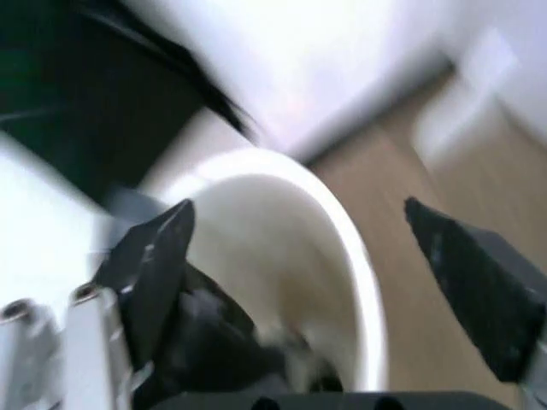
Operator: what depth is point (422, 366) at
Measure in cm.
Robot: 37.9 centimetres
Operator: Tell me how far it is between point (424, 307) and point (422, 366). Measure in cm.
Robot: 6.3 centimetres
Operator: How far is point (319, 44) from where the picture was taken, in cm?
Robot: 41.6 centimetres
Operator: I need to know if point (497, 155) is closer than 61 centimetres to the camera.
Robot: Yes
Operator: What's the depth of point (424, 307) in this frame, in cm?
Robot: 40.8 centimetres
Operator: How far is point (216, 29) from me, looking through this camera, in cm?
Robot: 36.1 centimetres
